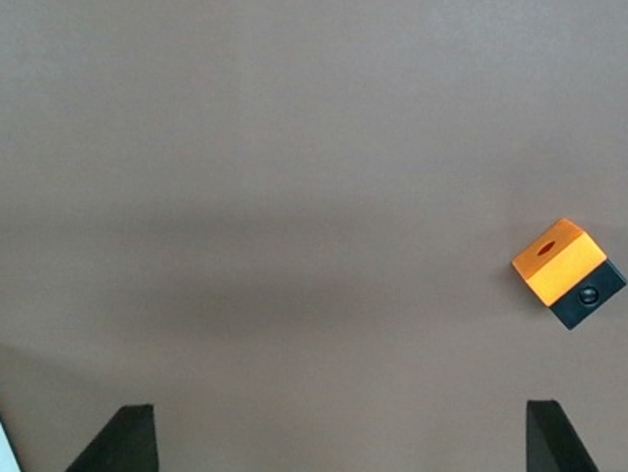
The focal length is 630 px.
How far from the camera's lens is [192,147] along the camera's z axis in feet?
2.161

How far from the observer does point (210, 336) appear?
2.299 ft

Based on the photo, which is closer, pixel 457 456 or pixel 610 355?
pixel 610 355

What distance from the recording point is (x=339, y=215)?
65.5 cm

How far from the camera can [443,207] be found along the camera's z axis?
25.18 inches

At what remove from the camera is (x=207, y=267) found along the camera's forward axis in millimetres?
685

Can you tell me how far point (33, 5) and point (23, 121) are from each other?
118 mm

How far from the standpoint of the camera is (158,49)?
25.24 inches

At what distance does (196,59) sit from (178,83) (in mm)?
31

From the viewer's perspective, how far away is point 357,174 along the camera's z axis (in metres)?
0.644

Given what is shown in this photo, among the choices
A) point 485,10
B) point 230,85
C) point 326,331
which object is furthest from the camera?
point 326,331

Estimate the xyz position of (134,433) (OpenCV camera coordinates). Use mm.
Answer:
(-39, 43, 146)

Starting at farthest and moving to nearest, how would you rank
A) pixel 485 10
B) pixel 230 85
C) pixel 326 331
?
1. pixel 326 331
2. pixel 230 85
3. pixel 485 10

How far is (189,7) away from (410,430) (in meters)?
0.502

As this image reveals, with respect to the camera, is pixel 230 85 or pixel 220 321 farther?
pixel 220 321

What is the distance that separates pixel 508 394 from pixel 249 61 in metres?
0.444

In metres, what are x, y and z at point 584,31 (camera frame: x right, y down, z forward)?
(0.268, -0.202, 0.583)

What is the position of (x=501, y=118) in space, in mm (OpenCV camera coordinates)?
(189, -119, 612)

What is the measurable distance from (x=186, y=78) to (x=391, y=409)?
0.410 meters

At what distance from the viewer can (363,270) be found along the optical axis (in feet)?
2.181

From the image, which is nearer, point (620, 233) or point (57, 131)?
point (620, 233)

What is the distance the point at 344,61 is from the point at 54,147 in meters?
0.314

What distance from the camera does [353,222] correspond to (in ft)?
2.148
